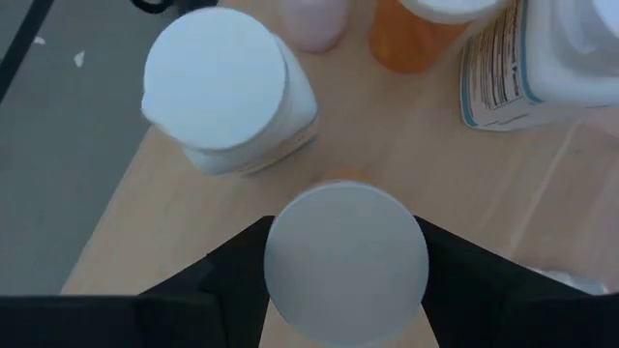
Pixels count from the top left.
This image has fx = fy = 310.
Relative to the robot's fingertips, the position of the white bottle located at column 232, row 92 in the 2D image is higher.
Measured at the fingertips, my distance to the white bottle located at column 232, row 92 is 60 mm.
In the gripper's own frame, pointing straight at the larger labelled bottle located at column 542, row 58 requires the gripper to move up.
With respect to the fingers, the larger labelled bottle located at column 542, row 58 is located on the right.
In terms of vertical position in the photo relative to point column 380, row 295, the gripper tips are further up.
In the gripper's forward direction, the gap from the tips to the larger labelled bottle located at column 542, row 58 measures 8 mm.
